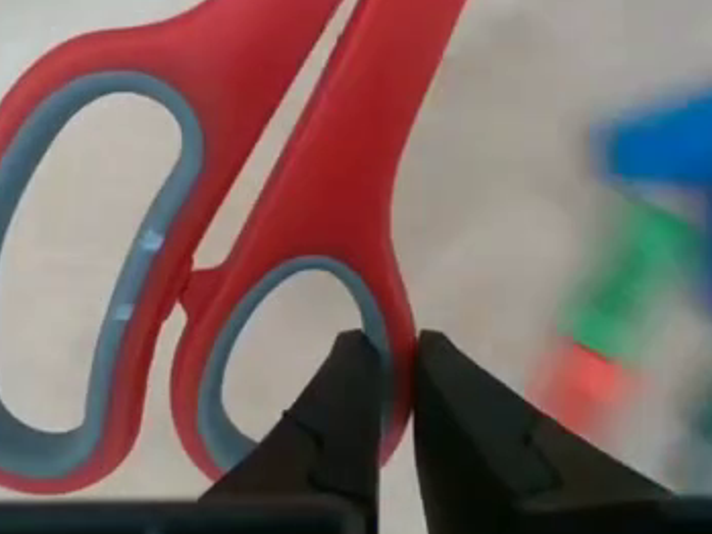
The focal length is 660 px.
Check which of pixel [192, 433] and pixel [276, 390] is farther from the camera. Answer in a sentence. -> Depth comparison of pixel [192, 433] and pixel [276, 390]: the farther is pixel [276, 390].
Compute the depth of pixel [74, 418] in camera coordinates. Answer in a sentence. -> The camera is separated from pixel [74, 418] by 0.213 metres.
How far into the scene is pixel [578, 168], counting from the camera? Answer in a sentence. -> The range from the camera to pixel [578, 168] is 0.204 metres.
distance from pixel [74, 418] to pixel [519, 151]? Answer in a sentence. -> The 3D distance between pixel [74, 418] and pixel [519, 151] comes to 0.166 metres.
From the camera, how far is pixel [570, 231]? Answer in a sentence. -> From where the picture was taken, pixel [570, 231] is about 0.207 metres away.
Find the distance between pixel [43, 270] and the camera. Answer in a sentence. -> In this image, the depth of pixel [43, 270] is roughly 0.205 metres.
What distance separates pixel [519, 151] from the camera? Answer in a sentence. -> The scene depth at pixel [519, 151] is 0.203 metres.
